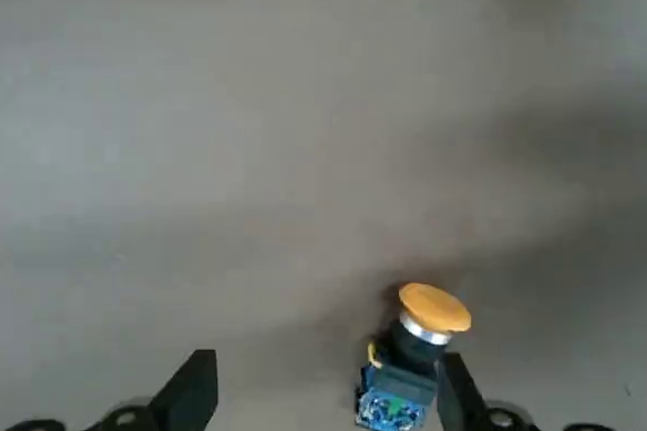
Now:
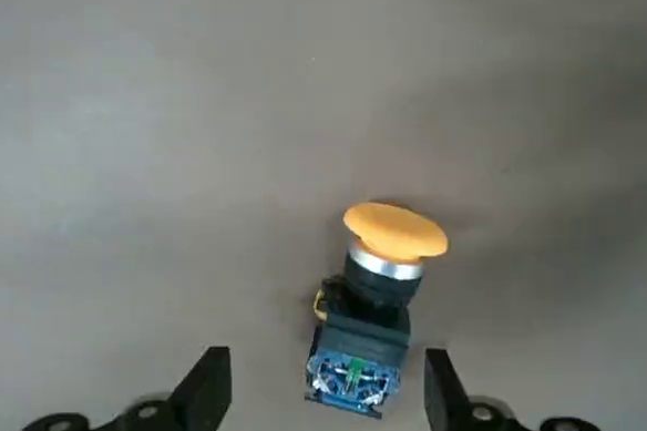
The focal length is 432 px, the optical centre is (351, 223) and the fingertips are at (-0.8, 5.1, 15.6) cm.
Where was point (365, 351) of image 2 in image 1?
[403, 392]
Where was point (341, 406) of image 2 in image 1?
out of view
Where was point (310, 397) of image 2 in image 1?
[357, 423]
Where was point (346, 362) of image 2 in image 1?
[389, 399]
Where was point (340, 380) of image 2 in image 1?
[383, 412]
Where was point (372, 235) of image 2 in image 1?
[418, 309]
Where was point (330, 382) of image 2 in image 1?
[375, 413]
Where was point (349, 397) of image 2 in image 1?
[387, 425]
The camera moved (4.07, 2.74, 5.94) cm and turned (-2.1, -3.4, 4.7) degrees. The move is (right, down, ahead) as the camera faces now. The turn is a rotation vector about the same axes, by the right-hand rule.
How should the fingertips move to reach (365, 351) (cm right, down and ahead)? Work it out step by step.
Same point in image 1: (403, 392)
Lens distortion: small
Without the rotation = (403, 392) rotated by (2.1, 3.4, -4.7) degrees = (441, 370)
Disparity in x = 441 - 365 = 76 px
Pixels from centre = 441 - 351 = 90 px
Depth = (focal length * move right - pixels from centre * move ahead) / disparity = (432 * 4.07 - 90 * 5.94) / 76 = (1758.24 - 534.6) / 76 = 1223.64 / 76 = 16.1 cm
Right of the camera = (x - centre x) * depth / focal length = (365 - 351) * 16.1 / 432 = 0.5 cm
Down from the camera = (y - centre y) * depth / focal length = (351 - 223) * 16.1 / 432 = 4.8 cm
From the fingertips = (right, down, depth) - fingertips = (0.5, 4.8, 16.1) - (-0.8, 5.1, 15.6) = (1.3, -0.3, 0.5) cm
Between the fingers? maybe
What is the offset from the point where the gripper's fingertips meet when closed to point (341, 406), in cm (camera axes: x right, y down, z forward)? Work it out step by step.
Same point in image 1: out of view, so can't triangulate
Depth by eye ≈ 16.5 cm
Right of the camera = (x - centre x) * depth / focal length = (341 - 351) * 16.5 / 432 = -0.4 cm
Down from the camera = (y - centre y) * depth / focal length = (406 - 223) * 16.5 / 432 = 7.0 cm
From the fingertips = (right, down, depth) - fingertips = (-0.4, 7.0, 16.5) - (-0.8, 5.1, 15.6) = (0.4, 1.9, 0.9) cm
Between the fingers? no
